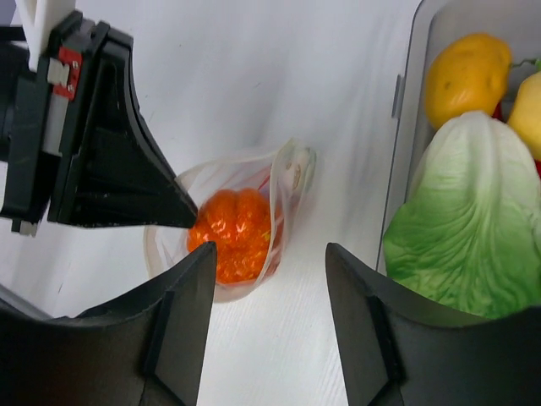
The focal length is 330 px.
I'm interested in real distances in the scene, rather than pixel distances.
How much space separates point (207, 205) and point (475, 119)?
0.21m

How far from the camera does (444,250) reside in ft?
0.77

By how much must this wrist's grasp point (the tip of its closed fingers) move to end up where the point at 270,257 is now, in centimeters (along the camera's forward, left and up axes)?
(9.0, 0.0, -1.7)

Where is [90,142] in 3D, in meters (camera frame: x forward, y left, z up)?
(0.163, 0.091, 0.032)

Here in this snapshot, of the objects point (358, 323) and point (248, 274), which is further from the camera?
point (248, 274)

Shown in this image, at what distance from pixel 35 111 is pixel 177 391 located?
122mm

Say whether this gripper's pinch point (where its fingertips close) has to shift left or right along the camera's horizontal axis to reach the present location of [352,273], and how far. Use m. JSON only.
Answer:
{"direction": "right", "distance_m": 0.026}

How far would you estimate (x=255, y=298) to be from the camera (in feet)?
1.25

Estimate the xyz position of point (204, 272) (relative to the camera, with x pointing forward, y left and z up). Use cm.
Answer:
(12.3, 2.6, -2.5)

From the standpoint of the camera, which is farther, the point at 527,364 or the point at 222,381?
the point at 222,381

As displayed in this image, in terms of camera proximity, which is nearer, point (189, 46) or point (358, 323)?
point (358, 323)

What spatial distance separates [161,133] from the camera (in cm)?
43.4

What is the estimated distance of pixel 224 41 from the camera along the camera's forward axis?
41.7 centimetres

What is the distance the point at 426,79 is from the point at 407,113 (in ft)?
0.19

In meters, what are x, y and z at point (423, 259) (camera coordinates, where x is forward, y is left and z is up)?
(0.238, -0.108, -0.038)

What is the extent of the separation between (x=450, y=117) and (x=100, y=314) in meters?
0.30

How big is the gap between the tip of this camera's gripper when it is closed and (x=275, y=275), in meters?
0.23

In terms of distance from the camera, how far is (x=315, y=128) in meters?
0.37

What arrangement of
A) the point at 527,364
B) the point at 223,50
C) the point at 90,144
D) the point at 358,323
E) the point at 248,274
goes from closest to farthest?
the point at 527,364, the point at 358,323, the point at 90,144, the point at 248,274, the point at 223,50

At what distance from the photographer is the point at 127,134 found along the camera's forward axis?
167mm

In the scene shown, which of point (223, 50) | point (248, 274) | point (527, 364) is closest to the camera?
point (527, 364)

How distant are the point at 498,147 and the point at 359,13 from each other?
0.738ft

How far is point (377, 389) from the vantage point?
0.08 m

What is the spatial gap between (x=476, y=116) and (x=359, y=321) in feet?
0.77

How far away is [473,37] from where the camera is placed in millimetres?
278

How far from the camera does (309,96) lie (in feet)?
1.24

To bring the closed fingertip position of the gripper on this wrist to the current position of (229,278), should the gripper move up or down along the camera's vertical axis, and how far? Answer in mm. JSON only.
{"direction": "down", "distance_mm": 33}
